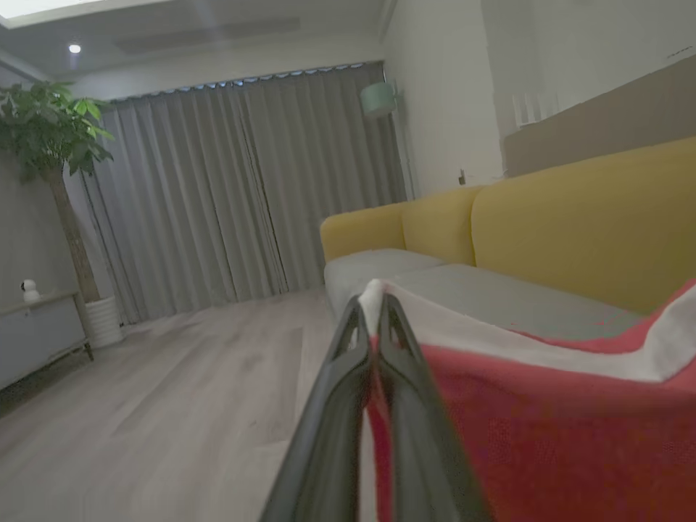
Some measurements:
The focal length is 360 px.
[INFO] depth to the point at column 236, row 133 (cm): 345.9
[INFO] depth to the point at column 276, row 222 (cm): 356.3
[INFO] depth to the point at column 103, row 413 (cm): 156.3
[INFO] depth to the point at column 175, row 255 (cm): 351.4
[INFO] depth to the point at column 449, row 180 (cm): 248.2
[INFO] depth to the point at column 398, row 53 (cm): 305.4
